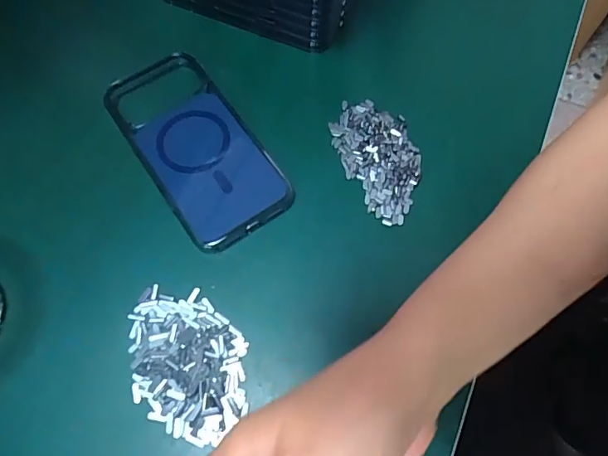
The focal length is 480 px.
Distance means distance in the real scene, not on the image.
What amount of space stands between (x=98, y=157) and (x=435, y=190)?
0.46 metres

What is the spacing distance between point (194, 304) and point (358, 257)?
0.12m

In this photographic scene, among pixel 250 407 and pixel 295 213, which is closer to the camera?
pixel 250 407

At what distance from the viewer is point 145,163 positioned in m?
0.35

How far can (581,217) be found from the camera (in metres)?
0.23

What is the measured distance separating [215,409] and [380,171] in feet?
0.65

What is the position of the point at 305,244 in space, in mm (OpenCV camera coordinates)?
(1, 12, 339)

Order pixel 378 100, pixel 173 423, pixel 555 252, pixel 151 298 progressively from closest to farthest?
pixel 555 252 → pixel 173 423 → pixel 151 298 → pixel 378 100

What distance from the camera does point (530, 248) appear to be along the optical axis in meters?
0.23

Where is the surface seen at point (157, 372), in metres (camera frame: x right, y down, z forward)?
(-0.091, 0.089, 0.296)

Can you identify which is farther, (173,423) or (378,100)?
(378,100)

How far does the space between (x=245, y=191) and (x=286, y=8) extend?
15.0 centimetres

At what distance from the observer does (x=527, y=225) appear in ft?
0.75

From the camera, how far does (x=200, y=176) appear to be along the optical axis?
13.64 inches

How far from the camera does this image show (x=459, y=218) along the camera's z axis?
2.261ft

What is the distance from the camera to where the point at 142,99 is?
0.38 m

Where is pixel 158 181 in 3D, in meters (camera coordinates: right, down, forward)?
(-0.107, -0.034, 0.350)

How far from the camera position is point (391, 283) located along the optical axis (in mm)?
331

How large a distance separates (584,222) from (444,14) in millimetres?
350

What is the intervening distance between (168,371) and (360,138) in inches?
8.35

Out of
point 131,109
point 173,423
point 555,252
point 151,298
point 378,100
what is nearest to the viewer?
point 555,252

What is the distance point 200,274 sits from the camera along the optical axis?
0.33 metres

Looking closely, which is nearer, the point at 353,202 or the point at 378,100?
the point at 353,202
